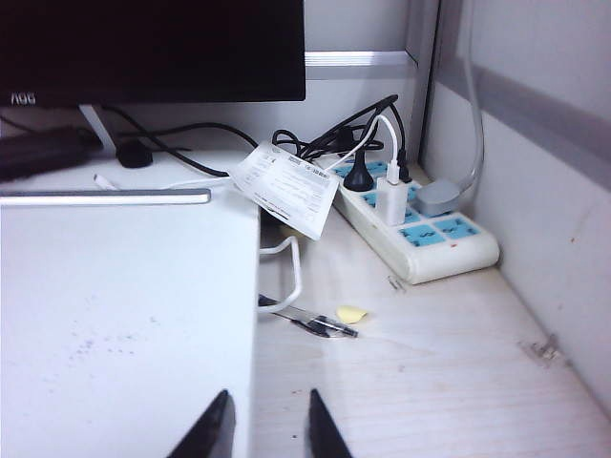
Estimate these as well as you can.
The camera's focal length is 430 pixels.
Left or right: which way must the jaws travel to line up with the power strip seen at column 420, row 224?
right
Along the tool's pointing axis, how far past the tip is the paper tag seen at column 287, row 191 in cm?
33.9
In gripper-forward terms, how far away is the power strip seen at column 420, row 224 from the tips in cm?
31.5
